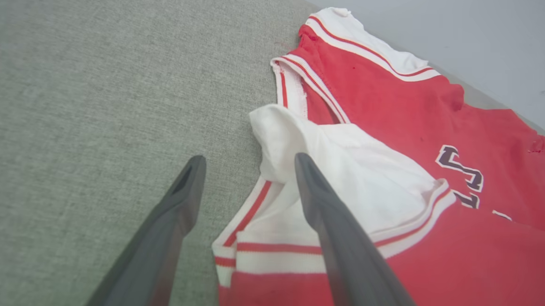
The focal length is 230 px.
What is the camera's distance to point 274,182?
135mm

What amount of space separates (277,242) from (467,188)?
0.192 metres

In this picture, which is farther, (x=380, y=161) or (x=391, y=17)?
(x=391, y=17)

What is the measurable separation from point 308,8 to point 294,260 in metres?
0.284

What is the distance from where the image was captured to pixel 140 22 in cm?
15.8

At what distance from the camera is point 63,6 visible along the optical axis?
0.460ft

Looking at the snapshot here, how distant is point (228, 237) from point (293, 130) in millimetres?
66

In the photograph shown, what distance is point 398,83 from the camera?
0.235 metres

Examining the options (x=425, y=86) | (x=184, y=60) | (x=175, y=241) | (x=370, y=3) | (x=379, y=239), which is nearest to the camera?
(x=175, y=241)

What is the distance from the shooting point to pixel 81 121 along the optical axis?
4.45 inches

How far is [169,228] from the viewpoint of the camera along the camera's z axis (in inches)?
2.67

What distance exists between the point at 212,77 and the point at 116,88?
0.196 ft

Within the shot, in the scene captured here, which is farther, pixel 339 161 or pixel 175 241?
pixel 339 161

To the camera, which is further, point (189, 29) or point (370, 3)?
point (370, 3)

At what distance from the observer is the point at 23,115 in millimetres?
104

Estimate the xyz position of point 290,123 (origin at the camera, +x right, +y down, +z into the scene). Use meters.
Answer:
(0.010, -0.017, 0.128)

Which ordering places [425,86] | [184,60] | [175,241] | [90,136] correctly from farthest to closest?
1. [425,86]
2. [184,60]
3. [90,136]
4. [175,241]

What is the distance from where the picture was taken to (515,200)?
9.50 inches

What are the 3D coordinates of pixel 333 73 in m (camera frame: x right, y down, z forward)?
(0.053, -0.071, 0.203)

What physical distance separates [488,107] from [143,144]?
0.453 metres

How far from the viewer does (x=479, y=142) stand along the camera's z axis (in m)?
0.266

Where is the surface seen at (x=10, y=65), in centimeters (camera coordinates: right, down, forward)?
(-14.4, -4.8, 11.1)

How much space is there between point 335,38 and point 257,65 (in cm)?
9.8
